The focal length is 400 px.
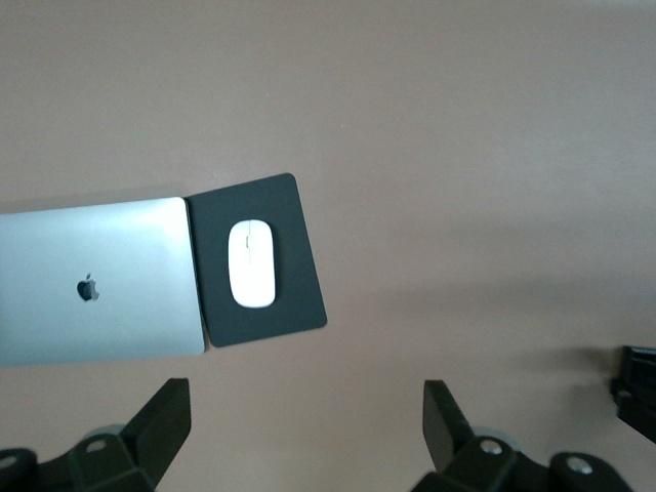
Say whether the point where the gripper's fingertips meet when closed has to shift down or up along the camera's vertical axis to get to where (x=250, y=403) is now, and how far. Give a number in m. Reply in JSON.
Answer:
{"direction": "down", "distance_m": 0.149}

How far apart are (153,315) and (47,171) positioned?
238mm

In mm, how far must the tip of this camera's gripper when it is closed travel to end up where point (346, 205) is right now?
367

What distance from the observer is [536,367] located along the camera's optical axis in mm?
520

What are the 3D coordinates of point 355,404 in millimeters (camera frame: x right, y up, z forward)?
(32, -209, 538)

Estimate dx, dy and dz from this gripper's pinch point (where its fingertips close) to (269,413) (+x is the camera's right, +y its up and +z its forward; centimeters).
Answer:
(-7.5, -16.3, 38.2)

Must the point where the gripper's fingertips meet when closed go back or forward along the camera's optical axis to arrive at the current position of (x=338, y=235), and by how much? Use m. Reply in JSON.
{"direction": "forward", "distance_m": 0.351}

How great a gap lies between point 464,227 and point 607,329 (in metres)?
0.229

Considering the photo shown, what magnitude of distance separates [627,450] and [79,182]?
2.663ft

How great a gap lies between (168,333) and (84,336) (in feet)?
0.391

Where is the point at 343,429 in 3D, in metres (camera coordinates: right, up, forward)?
(0.017, -0.246, 0.543)

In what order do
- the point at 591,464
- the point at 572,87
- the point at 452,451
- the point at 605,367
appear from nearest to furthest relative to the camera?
1. the point at 591,464
2. the point at 452,451
3. the point at 572,87
4. the point at 605,367

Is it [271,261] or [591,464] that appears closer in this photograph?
[591,464]

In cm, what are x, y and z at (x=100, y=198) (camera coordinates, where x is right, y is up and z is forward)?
(-30.6, 6.9, 52.5)

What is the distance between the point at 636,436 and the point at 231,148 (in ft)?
2.137

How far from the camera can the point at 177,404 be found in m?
0.139

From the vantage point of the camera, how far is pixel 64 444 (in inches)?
22.38

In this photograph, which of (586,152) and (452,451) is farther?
(586,152)

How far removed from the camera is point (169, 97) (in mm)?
506

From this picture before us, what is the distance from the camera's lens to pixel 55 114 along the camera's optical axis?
0.516 metres

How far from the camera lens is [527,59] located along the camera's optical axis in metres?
0.480

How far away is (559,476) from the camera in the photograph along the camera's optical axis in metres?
0.093

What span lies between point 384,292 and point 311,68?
299mm

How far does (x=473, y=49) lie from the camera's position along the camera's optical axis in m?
0.482

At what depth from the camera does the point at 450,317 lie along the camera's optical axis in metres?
0.519

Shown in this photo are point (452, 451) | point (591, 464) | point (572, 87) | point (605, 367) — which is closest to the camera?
point (591, 464)
